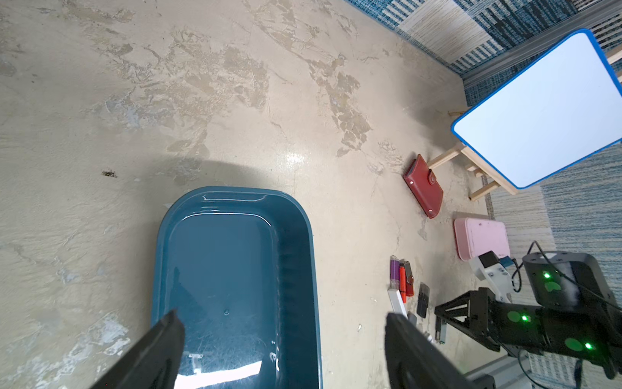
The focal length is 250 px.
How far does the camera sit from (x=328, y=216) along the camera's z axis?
0.403 m

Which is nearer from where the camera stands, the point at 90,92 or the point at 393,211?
the point at 90,92

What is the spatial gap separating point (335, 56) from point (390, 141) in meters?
0.192

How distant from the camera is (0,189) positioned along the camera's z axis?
193 millimetres

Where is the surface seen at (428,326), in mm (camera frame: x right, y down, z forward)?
(211, 224, 498)

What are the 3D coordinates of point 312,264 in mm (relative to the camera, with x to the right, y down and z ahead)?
(0, 74, 296)

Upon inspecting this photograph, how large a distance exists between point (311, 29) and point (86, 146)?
0.396m

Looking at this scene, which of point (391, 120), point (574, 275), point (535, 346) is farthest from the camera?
point (391, 120)

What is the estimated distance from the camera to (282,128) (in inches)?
14.99

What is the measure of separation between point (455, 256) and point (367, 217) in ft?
0.924

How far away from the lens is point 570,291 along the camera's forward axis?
0.366 m

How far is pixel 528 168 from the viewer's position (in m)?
0.584

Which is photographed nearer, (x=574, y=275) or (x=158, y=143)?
(x=158, y=143)

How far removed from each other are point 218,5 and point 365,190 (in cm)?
36.0

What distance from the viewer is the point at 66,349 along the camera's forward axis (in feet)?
0.670

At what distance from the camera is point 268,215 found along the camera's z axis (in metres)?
0.331

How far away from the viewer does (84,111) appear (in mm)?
237

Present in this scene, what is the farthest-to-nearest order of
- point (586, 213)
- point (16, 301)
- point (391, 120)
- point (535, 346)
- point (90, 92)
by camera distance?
point (586, 213) → point (391, 120) → point (535, 346) → point (90, 92) → point (16, 301)

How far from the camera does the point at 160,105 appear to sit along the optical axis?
0.282 metres

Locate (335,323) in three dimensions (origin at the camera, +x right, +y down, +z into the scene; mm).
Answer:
(32, 170, 376)

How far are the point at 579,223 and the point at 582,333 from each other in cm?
43.4

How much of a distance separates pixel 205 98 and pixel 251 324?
268 mm

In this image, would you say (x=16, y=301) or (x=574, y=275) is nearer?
(x=16, y=301)
